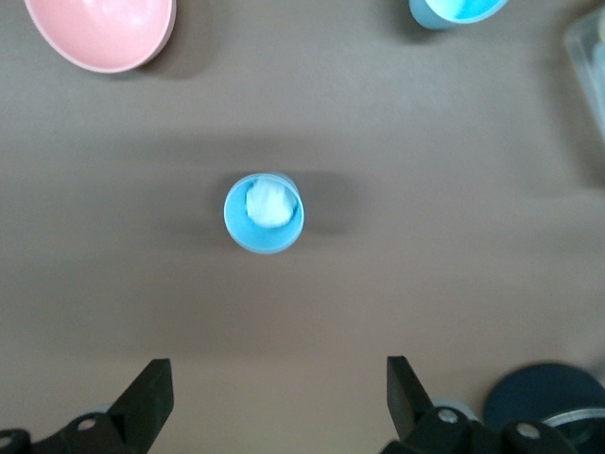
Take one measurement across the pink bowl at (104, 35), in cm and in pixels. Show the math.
True size ≈ 11.5 cm
Edges: (43, 36), (169, 36)
Apparent size = 169 - 43 = 126 px
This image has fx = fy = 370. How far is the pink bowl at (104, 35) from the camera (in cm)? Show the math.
Depth = focal length × true size / apparent size = 370 × 11.5 / 126 = 33.8 cm
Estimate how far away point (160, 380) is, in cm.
13.7
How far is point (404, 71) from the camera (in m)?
0.38
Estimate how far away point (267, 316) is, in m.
0.48
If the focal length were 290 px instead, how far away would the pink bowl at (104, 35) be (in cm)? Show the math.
Depth = focal length × true size / apparent size = 290 × 11.5 / 126 = 26.5 cm
